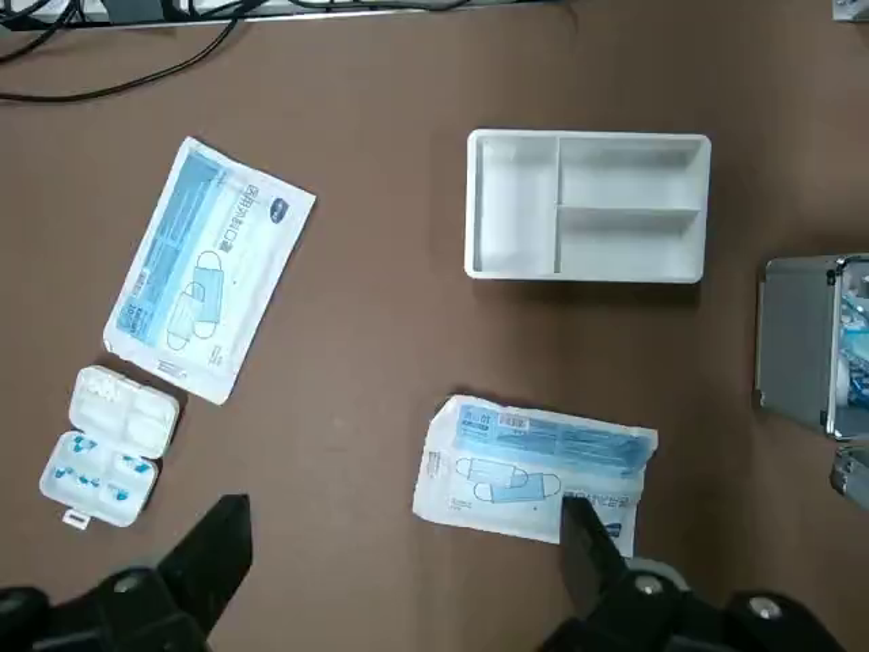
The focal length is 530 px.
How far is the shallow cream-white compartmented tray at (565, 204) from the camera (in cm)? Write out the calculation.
Physical size ≈ 23.5 cm
Opposite edges: (467, 203), (706, 209)
Size in pixels = √((706 - 467)² + (209 - 203)²) = 239 px
Distance = focal length · physical size / size in pixels = 530 · 23.5 / 239 = 52.1 cm
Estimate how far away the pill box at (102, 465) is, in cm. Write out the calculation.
Physical size ≈ 17.5 cm
Opposite edges: (80, 529), (133, 382)
Size in pixels = √((133 - 80)² + (529 - 382)²) = 156 px
Distance = focal length · physical size / size in pixels = 530 · 17.5 / 156 = 59.5 cm
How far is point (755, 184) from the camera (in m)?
0.542
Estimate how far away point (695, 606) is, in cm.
9.7
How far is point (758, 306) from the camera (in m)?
0.549
